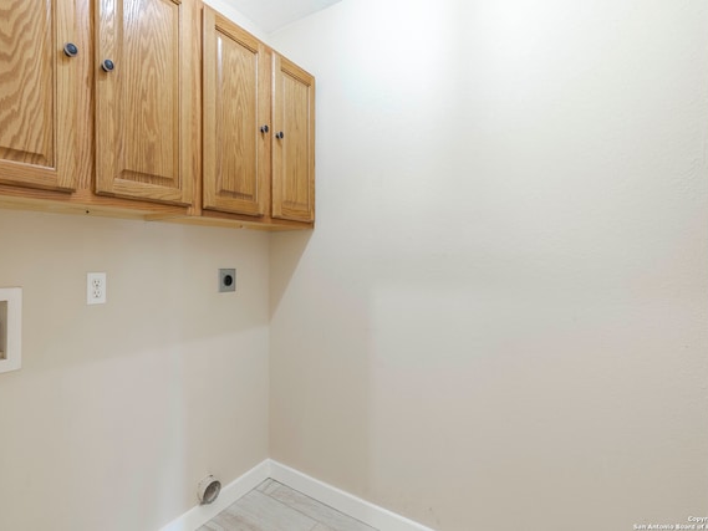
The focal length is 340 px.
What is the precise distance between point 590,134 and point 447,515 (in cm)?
159

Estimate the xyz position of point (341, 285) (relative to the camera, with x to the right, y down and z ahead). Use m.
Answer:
(-0.07, 0.10, 1.71)

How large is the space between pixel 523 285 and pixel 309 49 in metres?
1.61

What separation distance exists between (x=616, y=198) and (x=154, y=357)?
1.86 metres

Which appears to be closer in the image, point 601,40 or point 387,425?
point 601,40

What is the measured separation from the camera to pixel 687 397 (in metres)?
1.06

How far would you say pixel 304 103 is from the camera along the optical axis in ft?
5.58

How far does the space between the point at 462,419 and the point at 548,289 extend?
25.0 inches

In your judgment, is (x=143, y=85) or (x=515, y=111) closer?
(x=143, y=85)

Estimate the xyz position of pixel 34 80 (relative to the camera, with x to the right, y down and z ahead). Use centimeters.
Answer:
(-79, -46, 80)

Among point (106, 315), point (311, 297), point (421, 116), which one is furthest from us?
point (311, 297)

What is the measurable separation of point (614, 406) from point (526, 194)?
782 millimetres

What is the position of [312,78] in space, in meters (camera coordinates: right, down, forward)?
(-0.22, -0.98, 1.75)

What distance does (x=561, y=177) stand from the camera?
1.23 metres

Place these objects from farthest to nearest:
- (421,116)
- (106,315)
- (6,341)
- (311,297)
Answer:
(311,297), (421,116), (106,315), (6,341)

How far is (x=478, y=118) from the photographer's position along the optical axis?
53.9 inches

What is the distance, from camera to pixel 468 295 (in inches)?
55.1

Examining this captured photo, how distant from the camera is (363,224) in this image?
1.64 meters

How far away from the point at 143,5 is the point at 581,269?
1.68 metres

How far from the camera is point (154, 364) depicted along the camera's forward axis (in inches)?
55.4

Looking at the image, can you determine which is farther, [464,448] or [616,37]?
[464,448]

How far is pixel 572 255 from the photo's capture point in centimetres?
121

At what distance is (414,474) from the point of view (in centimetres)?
152
